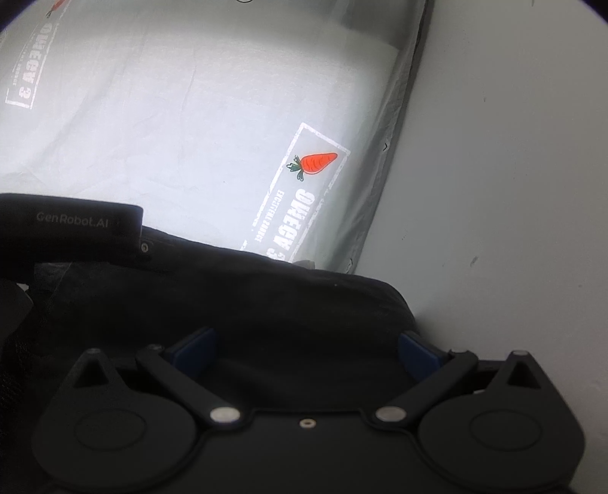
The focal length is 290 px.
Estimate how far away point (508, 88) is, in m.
0.163
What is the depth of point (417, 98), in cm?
31.1
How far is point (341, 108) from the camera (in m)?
0.325
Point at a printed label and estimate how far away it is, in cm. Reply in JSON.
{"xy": [309, 170], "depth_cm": 36.1}
